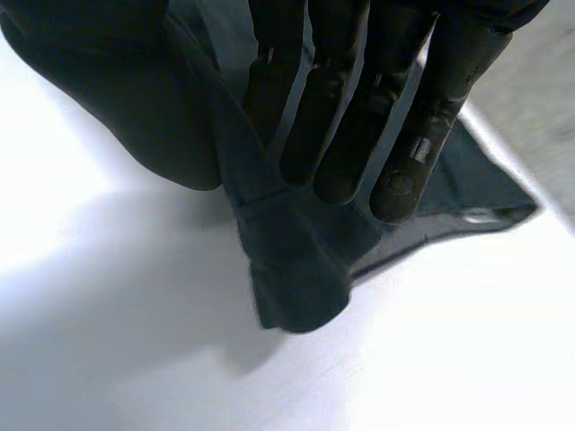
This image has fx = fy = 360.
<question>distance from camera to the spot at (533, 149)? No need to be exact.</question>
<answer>~0.54 metres.</answer>
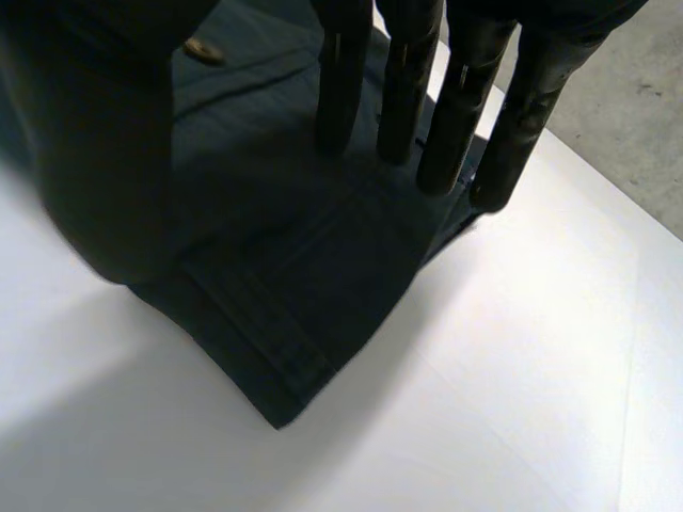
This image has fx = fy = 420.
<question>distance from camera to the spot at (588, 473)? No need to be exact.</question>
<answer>~0.26 metres.</answer>
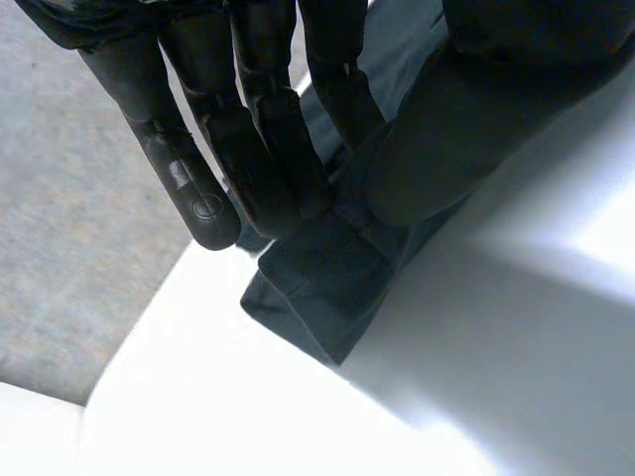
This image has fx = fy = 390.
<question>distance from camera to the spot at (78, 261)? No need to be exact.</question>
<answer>~0.61 metres.</answer>
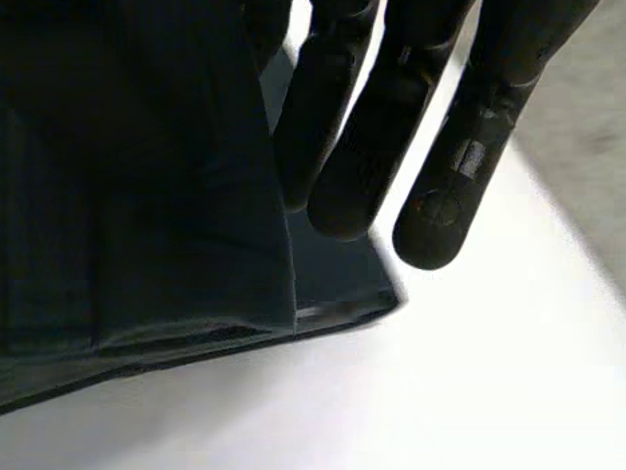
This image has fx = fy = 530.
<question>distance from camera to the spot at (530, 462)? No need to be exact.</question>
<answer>~0.33 metres.</answer>
